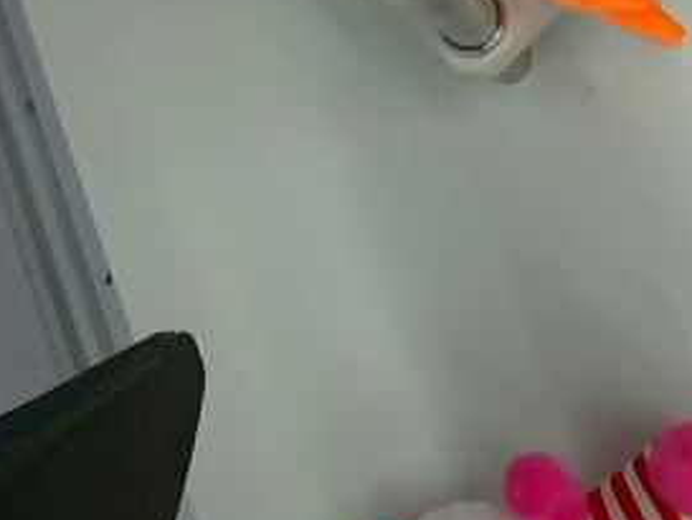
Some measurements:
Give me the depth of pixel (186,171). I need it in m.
0.533 m, roughly.
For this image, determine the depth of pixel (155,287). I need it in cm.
Approximately 53.5 cm.
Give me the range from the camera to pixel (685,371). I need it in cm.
That's 43.1 cm.
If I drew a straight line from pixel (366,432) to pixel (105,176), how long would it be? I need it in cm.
I'd say 20.0 cm.
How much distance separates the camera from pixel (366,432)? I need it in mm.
486 mm or so.
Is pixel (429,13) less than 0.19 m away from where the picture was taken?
No
